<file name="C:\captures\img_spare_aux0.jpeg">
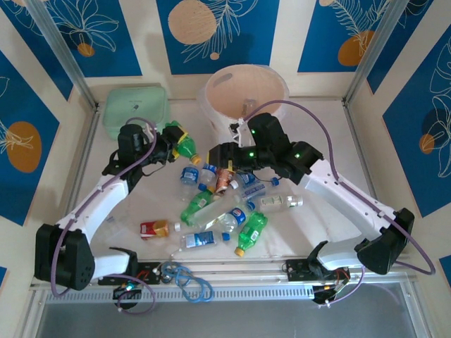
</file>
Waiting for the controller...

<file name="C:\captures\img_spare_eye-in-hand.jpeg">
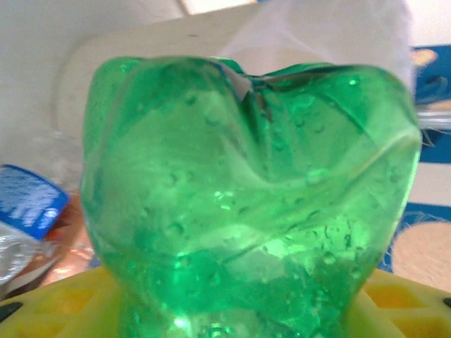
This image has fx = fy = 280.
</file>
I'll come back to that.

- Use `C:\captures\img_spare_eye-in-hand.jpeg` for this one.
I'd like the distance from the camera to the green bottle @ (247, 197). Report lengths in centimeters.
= 5.8
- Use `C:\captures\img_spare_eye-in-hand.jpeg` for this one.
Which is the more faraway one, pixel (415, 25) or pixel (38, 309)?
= pixel (415, 25)
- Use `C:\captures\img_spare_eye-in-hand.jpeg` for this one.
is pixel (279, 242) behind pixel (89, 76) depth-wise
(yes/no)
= No
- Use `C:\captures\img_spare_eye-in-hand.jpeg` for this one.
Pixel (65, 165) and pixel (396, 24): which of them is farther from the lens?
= pixel (65, 165)
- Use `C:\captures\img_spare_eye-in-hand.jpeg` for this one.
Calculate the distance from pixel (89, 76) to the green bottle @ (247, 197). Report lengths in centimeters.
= 26.4
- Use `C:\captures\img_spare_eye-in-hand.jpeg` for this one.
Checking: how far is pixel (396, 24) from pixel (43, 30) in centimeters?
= 29.8
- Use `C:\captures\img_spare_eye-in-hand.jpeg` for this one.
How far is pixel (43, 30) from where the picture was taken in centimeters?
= 26.5
